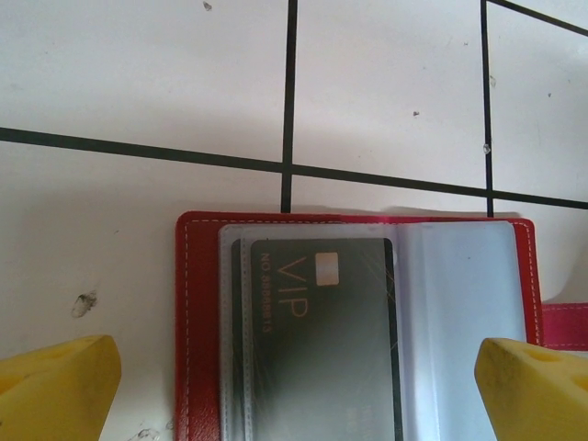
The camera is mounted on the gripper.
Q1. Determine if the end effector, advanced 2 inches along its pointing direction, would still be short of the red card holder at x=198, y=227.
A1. No

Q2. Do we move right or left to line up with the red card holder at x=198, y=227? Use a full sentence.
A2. To center on the red card holder at x=198, y=227, the arm must translate left.

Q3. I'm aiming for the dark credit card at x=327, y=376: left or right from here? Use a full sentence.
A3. Relative to the gripper, the dark credit card at x=327, y=376 is on the right.

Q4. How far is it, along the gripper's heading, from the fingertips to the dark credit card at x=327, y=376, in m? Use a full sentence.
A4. The fingertips would come level with the dark credit card at x=327, y=376 after a forward move of 0.016 metres.

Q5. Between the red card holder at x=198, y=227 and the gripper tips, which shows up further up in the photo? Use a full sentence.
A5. The red card holder at x=198, y=227 is further up in the photo.

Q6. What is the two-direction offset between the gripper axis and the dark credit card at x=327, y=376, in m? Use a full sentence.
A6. To line the gripper up with the dark credit card at x=327, y=376 in its own frame, it should move 0.010 metres right and 0.026 metres down.

